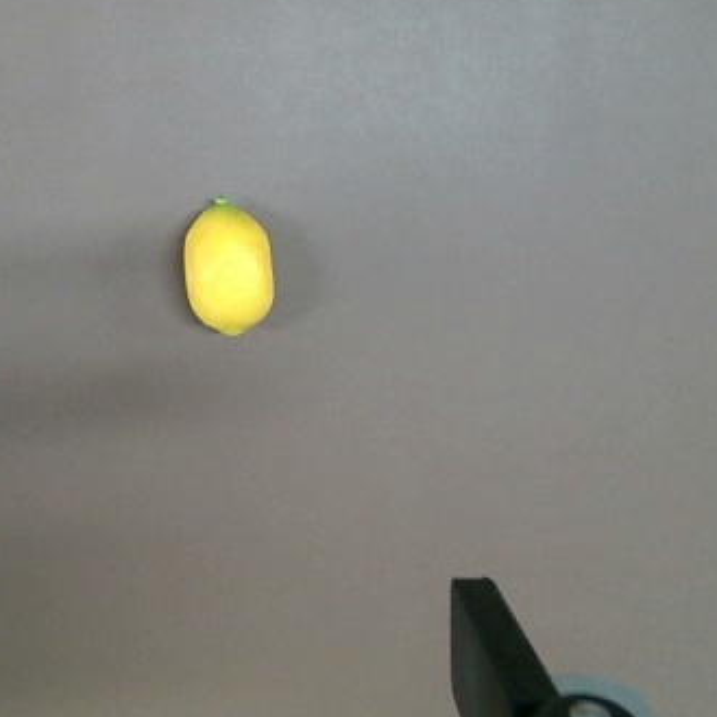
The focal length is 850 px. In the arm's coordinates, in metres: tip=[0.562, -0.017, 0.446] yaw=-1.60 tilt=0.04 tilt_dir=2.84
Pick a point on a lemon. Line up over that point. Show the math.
Lemon: at (227, 264)
Going straight down, the gripper lands at: (243, 285)
Gap right in the picture ≈ -0.010 m
Gap up in the picture ≈ 0.014 m
Picture right, in the arm's axes = (cos(yaw), sin(yaw)) = (cos(-1.60), sin(-1.60)) = (-0.029, -1.000)
Picture up, in the arm's axes = (-sin(yaw), cos(yaw)) = (1.000, -0.029)
Move = gap right · picture right + gap up · picture up = -0.010 · (-0.029, -1.000) + 0.014 · (1.000, -0.029) = (0.014, 0.010) m
Goal = tip + move = (0.562, -0.017) + (0.014, 0.010) = (0.576, -0.007) m
Distance to move = √(0.014² + 0.010²) = 0.017 m
Lined up to begin with (within 0.02 m)? 0.017 < 0.02, so yes
